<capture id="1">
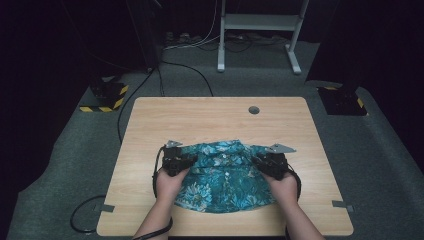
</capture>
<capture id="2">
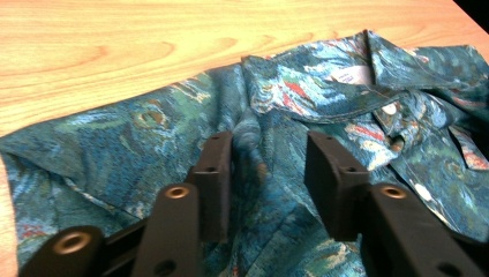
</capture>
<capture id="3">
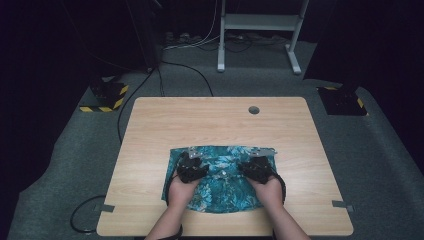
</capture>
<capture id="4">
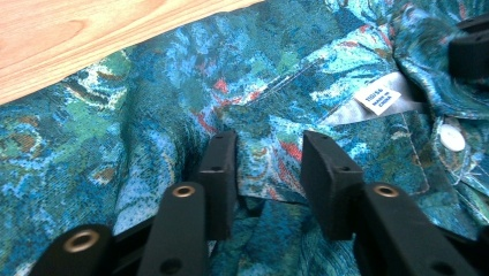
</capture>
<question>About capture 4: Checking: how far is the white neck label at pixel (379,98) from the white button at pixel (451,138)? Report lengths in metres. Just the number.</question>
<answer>0.033</answer>
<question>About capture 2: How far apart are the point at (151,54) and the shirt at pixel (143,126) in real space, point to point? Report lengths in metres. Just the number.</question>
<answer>0.059</answer>
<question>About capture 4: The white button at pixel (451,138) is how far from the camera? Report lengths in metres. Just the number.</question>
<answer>0.103</answer>
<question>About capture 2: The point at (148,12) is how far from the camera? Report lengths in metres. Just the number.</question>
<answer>0.181</answer>
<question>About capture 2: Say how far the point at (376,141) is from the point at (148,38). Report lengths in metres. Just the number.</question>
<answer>0.165</answer>
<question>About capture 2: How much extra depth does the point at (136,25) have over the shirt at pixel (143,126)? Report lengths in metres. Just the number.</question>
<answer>0.041</answer>
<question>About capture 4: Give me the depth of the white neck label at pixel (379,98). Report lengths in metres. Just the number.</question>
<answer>0.112</answer>
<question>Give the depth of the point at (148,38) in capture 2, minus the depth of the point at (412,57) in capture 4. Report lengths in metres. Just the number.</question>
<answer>0.040</answer>
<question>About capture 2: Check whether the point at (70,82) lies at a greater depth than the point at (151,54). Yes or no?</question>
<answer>no</answer>
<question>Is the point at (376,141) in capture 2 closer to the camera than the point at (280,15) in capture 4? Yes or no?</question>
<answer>no</answer>
